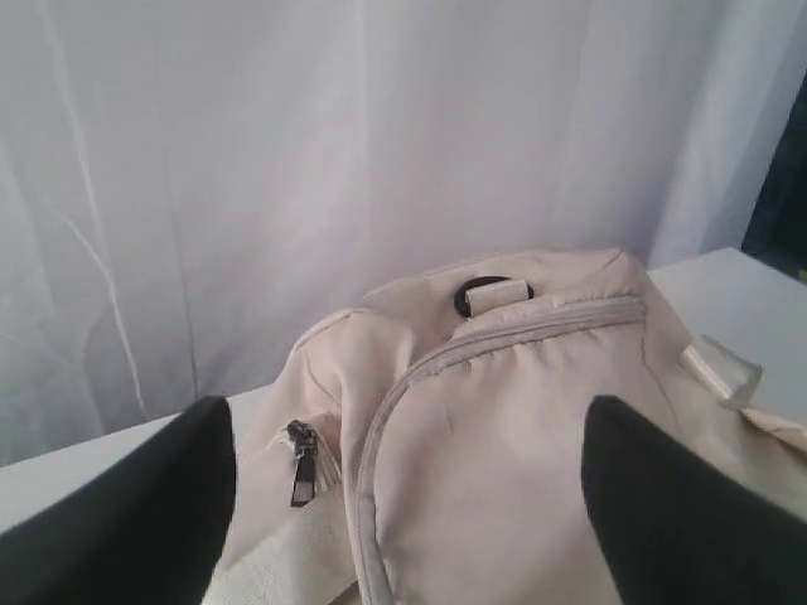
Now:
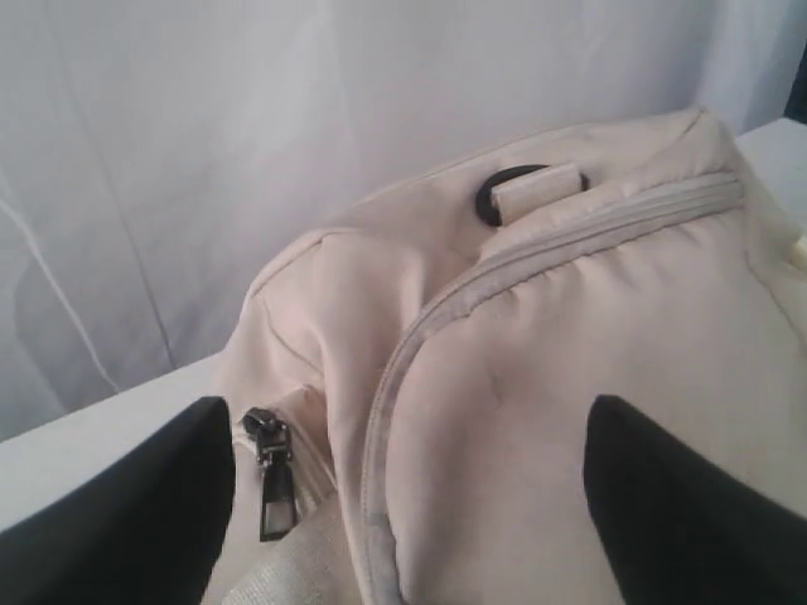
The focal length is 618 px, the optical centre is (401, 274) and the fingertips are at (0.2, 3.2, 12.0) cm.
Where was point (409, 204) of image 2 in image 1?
[409, 296]
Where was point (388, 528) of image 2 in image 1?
[373, 501]
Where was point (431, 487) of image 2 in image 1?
[403, 478]
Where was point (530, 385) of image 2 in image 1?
[474, 423]
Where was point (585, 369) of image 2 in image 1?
[511, 417]
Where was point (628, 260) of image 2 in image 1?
[549, 349]
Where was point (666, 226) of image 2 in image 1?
[579, 329]
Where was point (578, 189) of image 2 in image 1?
[525, 297]
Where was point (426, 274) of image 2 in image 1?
[415, 344]
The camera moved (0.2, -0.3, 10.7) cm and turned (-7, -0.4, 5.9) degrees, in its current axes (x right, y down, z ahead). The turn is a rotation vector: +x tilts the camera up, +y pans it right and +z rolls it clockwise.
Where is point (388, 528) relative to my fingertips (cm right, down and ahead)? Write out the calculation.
Same point in image 1: (373, 501)
Lens distortion: small
With the camera's turn undone = (373, 501) rotated by (7, 0.4, -5.9) degrees = (397, 420)
Shift in y = 420 − 528 = -108 px
Pixels from centre = 420 − 274 = 146 px
Depth = (focal length × move down − pixels from centre × move ahead) / shift = (618 × (-0.3) − 146 × 10.7) / (-108) = (-185.4 − 1562.2) / (-108) = -1747.6 / (-108) = 16.2 cm
Right of the camera = (x − centre x) × depth / focal length = (388 − 401) × 16.2 / 618 = -0.3 cm
Down from the camera = (y − centre y) × depth / focal length = (528 − 274) × 16.2 / 618 = 6.7 cm
Offset = (right, down, depth) − fingertips = (-0.3, 6.7, 16.2) − (0.2, 3.2, 12.0) = (-0.5, 3.5, 4.2) cm
Between the fingers? no
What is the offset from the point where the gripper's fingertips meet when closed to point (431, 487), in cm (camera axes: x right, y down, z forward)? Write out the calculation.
Same point in image 1: (403, 478)
Lens distortion: small
With the camera's turn undone = (403, 478) rotated by (7, 0.4, -5.9) degrees = (424, 396)
Shift in y = 396 − 487 = -91 px
Pixels from centre = 396 − 274 = 122 px
Depth = (focal length × move down − pixels from centre × move ahead) / shift = (618 × (-0.3) − 122 × 10.7) / (-91) = (-185.4 − 1305.4) / (-91) = -1490.8 / (-91) = 16.4 cm
Right of the camera = (x − centre x) × depth / focal length = (431 − 401) × 16.4 / 618 = 0.8 cm
Down from the camera = (y − centre y) × depth / focal length = (487 − 274) × 16.4 / 618 = 5.7 cm
Offset = (right, down, depth) − fingertips = (0.8, 5.7, 16.4) − (0.2, 3.2, 12.0) = (0.6, 2.5, 4.4) cm
Between the fingers? no
